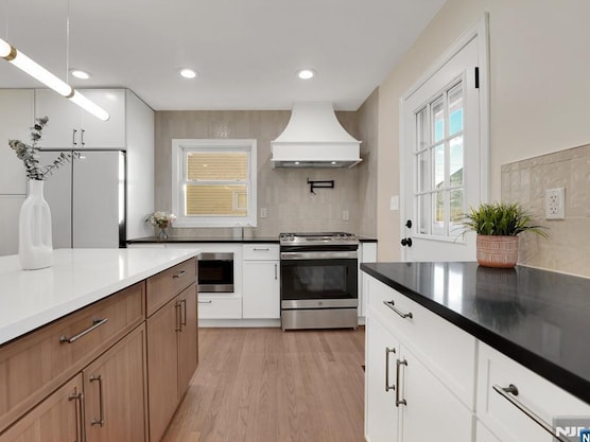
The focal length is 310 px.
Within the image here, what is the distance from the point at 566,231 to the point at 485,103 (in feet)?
2.47

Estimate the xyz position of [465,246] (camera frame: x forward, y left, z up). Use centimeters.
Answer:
(178, -95, -14)

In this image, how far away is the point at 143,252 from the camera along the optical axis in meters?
1.87

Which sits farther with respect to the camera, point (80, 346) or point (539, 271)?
point (539, 271)

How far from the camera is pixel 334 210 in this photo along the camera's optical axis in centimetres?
386

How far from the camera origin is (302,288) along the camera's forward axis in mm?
3165

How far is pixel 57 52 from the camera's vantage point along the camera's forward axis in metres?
2.39

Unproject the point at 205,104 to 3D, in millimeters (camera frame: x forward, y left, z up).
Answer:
(3541, 1045, 1351)

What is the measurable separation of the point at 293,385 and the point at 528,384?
5.92 feet

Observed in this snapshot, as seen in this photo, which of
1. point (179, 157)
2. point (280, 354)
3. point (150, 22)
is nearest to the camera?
point (150, 22)

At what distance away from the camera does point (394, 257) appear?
9.10 ft

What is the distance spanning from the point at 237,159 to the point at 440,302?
342 cm

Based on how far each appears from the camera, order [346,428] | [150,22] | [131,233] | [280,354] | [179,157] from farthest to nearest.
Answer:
[179,157] → [131,233] → [280,354] → [150,22] → [346,428]

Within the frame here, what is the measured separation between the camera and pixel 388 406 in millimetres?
1199

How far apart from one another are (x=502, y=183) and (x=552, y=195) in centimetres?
30

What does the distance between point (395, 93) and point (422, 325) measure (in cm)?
235

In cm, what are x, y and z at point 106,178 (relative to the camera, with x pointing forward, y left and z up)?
(300, 188, 42)

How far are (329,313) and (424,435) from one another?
2.26 metres

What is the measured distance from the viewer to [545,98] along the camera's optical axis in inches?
49.4

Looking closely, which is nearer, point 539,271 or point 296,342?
point 539,271

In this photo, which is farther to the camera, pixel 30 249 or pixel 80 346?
pixel 30 249

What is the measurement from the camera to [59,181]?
299cm

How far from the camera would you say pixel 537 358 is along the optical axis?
1.69 feet
